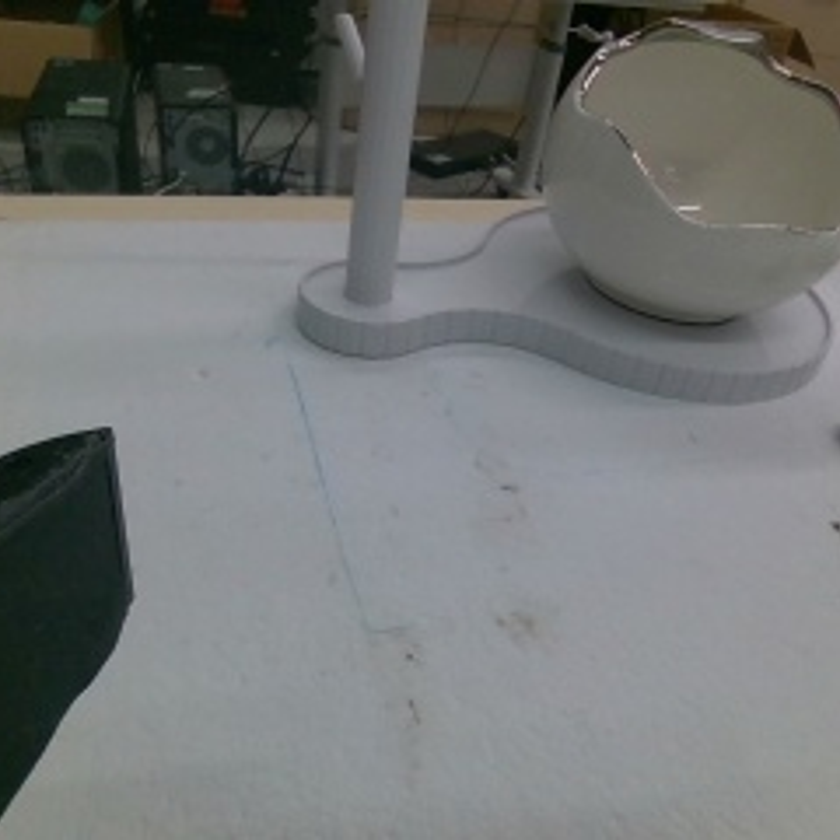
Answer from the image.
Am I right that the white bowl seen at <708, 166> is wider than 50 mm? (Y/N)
Y

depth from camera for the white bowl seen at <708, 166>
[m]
around 0.368 m

